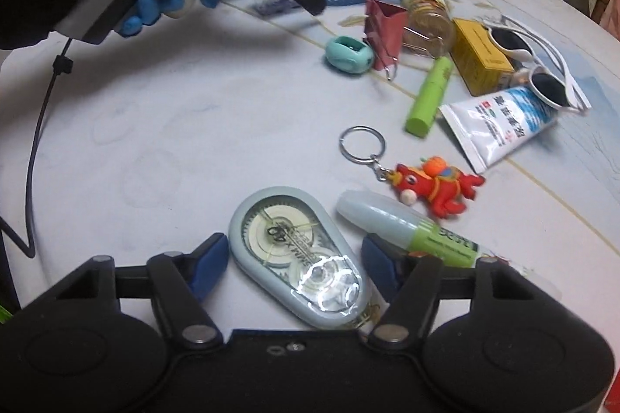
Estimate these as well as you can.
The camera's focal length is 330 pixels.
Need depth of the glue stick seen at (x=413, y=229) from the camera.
roughly 156 millimeters
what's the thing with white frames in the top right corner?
pair of sunglasses
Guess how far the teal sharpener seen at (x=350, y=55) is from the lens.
roughly 238 millimeters
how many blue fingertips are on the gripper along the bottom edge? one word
two
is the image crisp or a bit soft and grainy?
a bit soft and grainy
